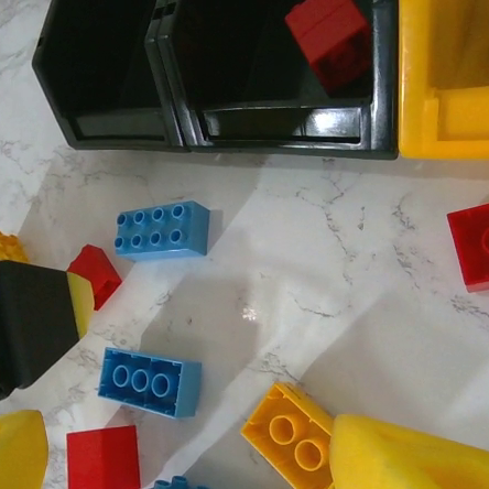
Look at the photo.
Operator: If the red brick at [104, 463] stays put, which way does the yellow bin at [452, 98] go to reach it, right or left?
Robot: left
Operator: The red brick at [104, 463] needs to end up where the overturned blue brick at [150, 381] is; how far left/right, up/down and forward/back should it go by the camera's axes? (in cm) No need to be exact.
Robot: right 3 / up 5 / forward 0
Operator: In the wrist camera image, does the yellow brick at [296, 442] need to be moved right or left to be at the red brick at [104, 463]?
Robot: left
Operator: What vertical direction in the picture is the yellow brick at [296, 442] from the yellow bin at [452, 98], up or down?
Robot: down
Operator: Does the overturned blue brick at [150, 381] have to move farther from or closer to the camera to get to the yellow bin at [452, 98]?
Robot: closer
